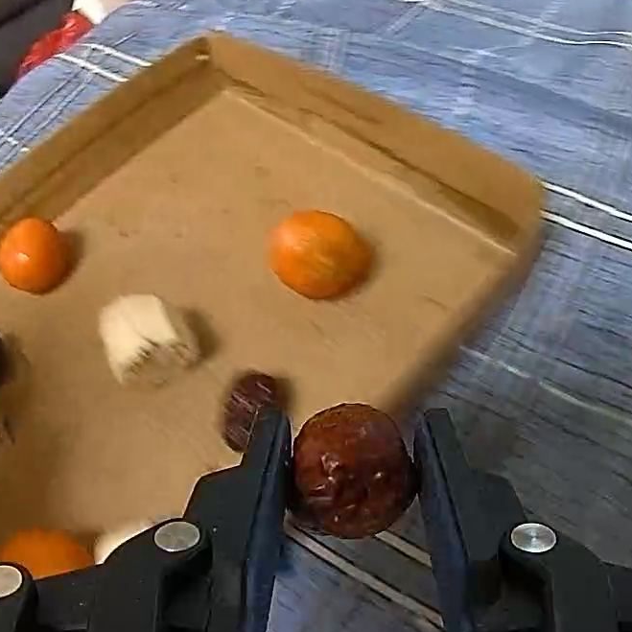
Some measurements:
To grasp the orange located at column 319, row 255, the gripper must open about 3.4 cm.
Looking at the orange located at column 319, row 255 and the wrinkled dark red date located at column 352, row 468, the one further back is the orange.
